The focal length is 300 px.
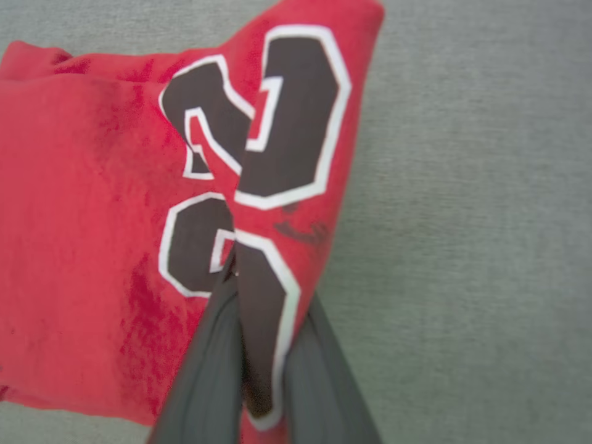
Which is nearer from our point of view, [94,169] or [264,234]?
[264,234]

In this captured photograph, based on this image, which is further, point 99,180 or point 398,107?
point 398,107

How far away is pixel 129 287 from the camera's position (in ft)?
0.32

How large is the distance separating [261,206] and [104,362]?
8.8 centimetres

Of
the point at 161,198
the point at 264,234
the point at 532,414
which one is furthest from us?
the point at 532,414

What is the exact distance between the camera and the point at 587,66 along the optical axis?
0.15 meters

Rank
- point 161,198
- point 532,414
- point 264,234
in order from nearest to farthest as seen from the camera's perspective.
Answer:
point 264,234
point 161,198
point 532,414

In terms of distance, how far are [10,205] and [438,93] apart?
7.58 inches

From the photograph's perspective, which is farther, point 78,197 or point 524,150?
point 524,150

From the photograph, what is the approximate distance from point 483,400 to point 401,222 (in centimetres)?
8.2

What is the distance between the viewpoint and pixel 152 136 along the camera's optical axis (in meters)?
0.11

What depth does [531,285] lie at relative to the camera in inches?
5.36

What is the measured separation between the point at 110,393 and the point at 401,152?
152mm

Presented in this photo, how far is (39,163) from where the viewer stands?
106 millimetres

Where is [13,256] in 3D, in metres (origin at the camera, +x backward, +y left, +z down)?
(-0.104, 0.111, 0.014)

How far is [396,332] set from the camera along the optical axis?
0.448ft

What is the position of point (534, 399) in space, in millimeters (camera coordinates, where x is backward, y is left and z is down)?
(-133, -99, 74)

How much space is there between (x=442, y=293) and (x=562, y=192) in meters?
0.07

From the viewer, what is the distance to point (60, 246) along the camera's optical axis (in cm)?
10.2

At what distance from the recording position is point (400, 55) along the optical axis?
14.9cm

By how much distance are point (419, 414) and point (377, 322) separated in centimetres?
4.3

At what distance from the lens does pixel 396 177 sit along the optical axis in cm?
14.2

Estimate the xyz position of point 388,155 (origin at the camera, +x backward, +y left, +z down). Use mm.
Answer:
(-143, -42, -31)
